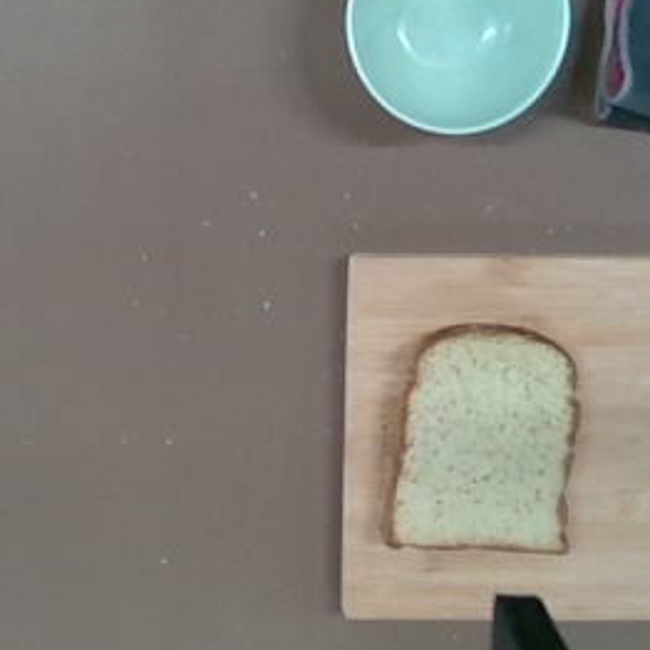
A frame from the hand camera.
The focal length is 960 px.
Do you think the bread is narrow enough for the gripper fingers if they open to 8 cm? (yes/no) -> no
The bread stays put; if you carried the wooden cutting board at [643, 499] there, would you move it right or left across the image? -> left
